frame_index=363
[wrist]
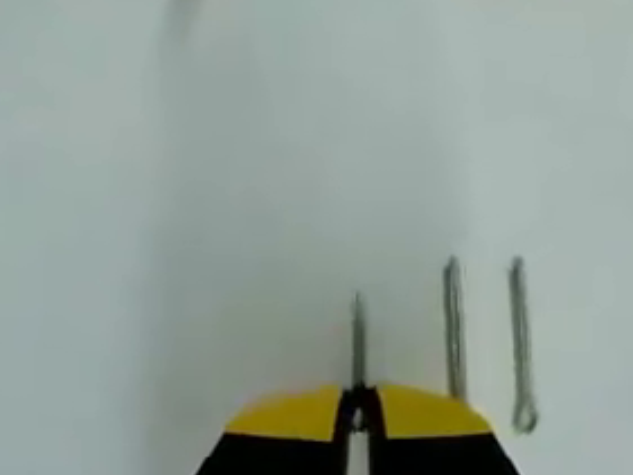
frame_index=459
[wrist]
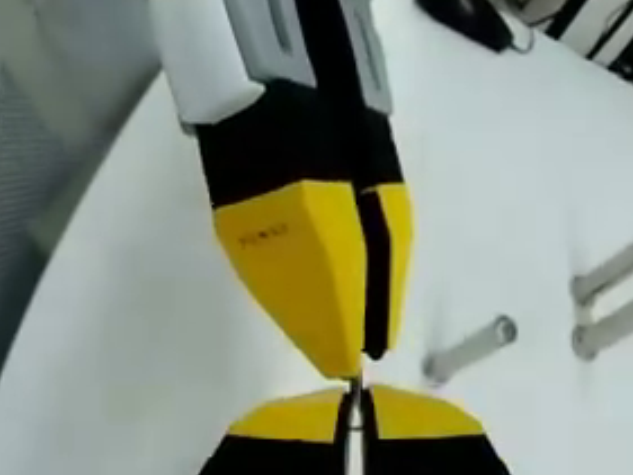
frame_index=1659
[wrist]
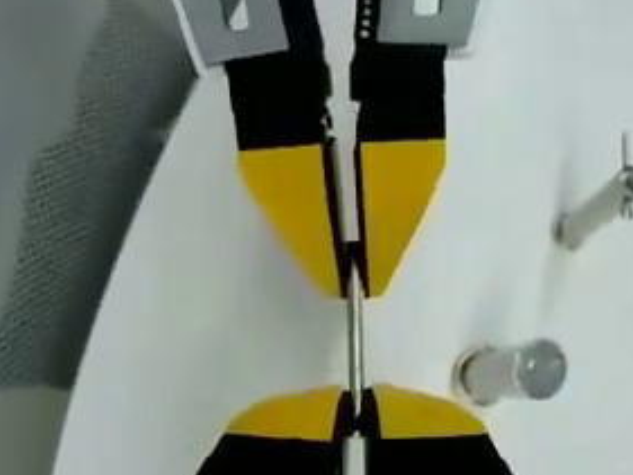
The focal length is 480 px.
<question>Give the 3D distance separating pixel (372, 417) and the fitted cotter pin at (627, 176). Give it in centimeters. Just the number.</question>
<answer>12.8</answer>
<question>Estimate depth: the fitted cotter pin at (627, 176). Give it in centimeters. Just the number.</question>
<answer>15.0</answer>
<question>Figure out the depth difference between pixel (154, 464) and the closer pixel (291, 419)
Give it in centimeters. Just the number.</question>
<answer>9.1</answer>
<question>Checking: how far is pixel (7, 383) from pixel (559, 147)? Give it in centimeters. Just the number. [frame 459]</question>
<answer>43.7</answer>
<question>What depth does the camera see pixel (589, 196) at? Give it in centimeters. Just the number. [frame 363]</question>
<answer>13.8</answer>
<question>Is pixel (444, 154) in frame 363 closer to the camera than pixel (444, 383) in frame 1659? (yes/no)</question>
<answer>yes</answer>
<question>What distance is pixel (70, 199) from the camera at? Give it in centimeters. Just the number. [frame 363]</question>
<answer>14.0</answer>
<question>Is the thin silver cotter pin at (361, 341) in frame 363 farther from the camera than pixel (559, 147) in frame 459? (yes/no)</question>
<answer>no</answer>
